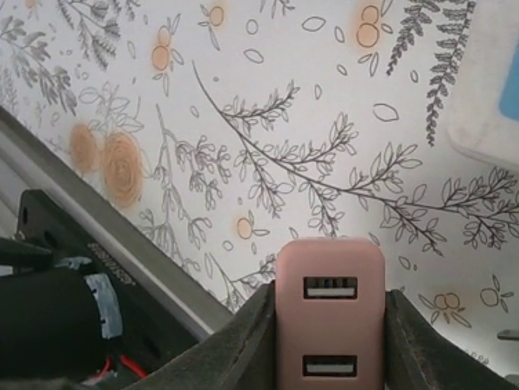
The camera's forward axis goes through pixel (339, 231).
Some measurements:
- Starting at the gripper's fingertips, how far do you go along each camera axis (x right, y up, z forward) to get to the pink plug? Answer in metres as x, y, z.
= (-0.001, -0.007, -0.025)
